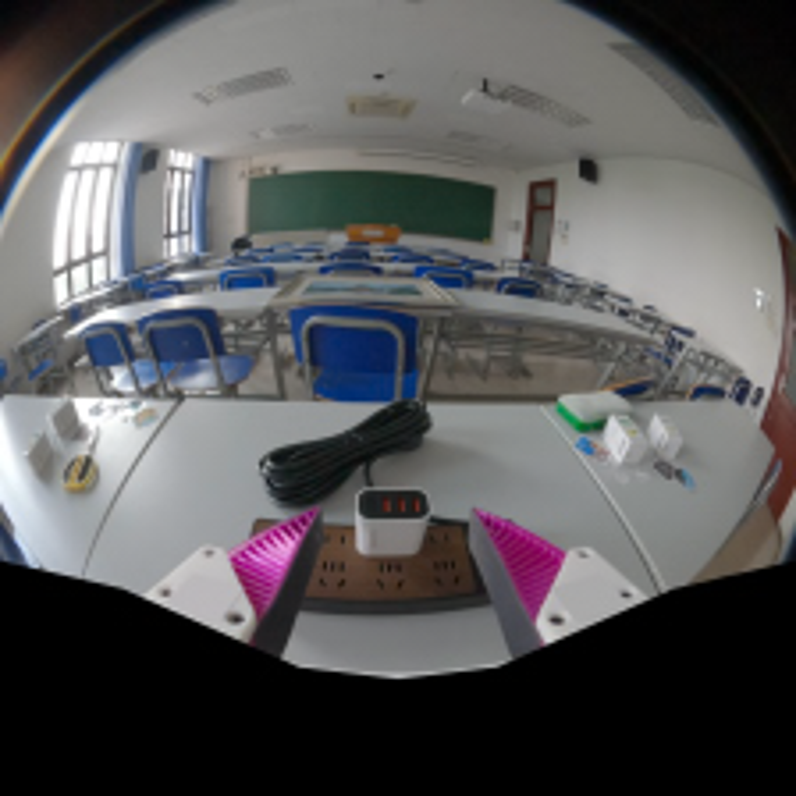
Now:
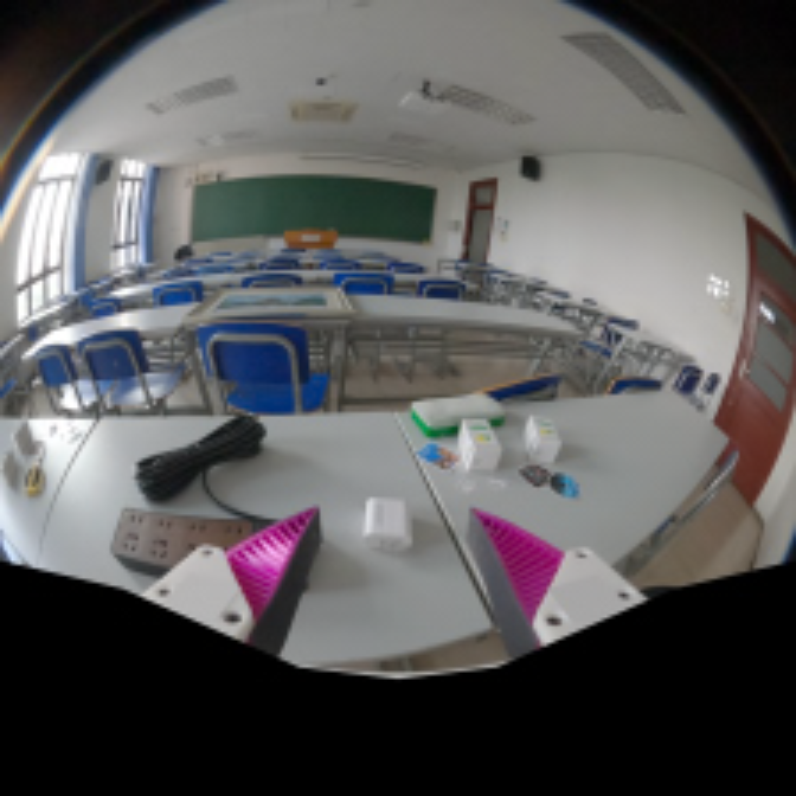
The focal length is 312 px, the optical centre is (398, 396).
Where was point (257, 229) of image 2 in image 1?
[317, 223]
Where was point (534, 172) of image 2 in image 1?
[592, 175]
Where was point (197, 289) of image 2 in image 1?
[268, 275]
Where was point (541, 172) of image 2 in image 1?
[599, 175]
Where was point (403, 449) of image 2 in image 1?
[559, 441]
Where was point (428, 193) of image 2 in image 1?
[488, 192]
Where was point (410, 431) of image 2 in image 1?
[560, 424]
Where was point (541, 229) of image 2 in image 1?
[602, 232]
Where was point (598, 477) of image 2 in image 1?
[703, 473]
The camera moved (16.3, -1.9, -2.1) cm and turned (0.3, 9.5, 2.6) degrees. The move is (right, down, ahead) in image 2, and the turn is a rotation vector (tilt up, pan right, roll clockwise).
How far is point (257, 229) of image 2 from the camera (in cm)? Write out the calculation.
Same point in image 1: (317, 223)
Lens distortion: too large to triangulate
Depth ≈ 541.0 cm
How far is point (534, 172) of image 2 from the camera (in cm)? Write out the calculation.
Same point in image 1: (592, 175)
Lens distortion: too large to triangulate
Depth ≈ 374.1 cm
